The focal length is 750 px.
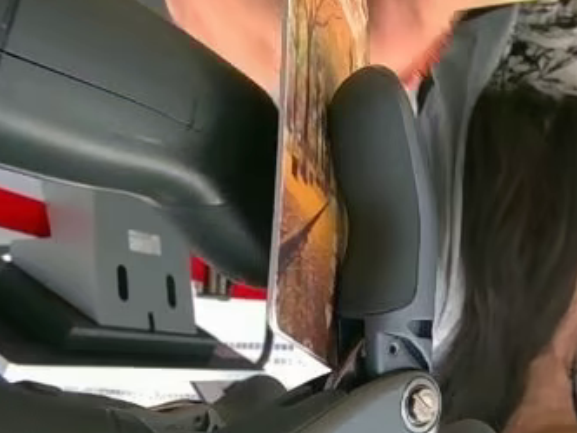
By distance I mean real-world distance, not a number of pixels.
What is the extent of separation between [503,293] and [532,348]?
0.234ft

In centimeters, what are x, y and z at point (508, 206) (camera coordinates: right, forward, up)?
(21.3, 71.1, 1.0)

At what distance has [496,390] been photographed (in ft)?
2.44

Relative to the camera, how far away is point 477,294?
73.1 cm

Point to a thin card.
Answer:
(315, 101)

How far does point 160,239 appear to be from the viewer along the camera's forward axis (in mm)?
1151

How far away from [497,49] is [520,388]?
0.34 metres

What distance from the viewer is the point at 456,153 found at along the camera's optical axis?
0.71 meters

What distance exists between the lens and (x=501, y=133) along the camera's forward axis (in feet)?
2.36

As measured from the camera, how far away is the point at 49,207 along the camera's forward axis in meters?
1.09

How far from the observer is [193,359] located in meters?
1.14

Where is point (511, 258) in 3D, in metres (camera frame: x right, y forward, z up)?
(0.218, 0.712, -0.041)

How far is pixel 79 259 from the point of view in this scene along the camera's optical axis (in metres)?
1.06
